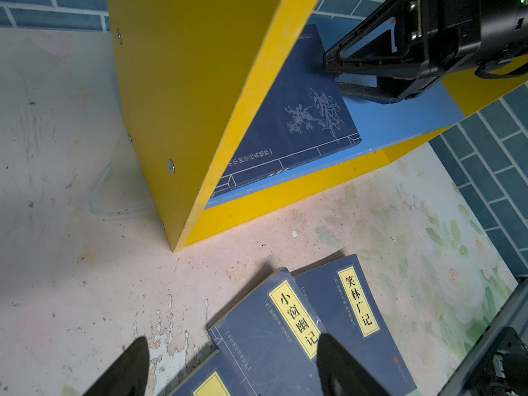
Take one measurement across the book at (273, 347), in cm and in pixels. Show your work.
Real size ≈ 12.0 cm
Edge pixels: (238, 371), (319, 318)
Apparent size = √((319 − 238)² + (371 − 318)²) = 97 px
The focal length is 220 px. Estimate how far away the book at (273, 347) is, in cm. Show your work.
Depth = focal length × real size / apparent size = 220 × 12.0 / 97 = 27.2 cm
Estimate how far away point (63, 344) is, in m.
0.23
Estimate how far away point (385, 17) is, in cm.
18.2
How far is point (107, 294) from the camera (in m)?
0.25
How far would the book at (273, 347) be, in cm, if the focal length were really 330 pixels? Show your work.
Depth = focal length × real size / apparent size = 330 × 12.0 / 97 = 40.8 cm
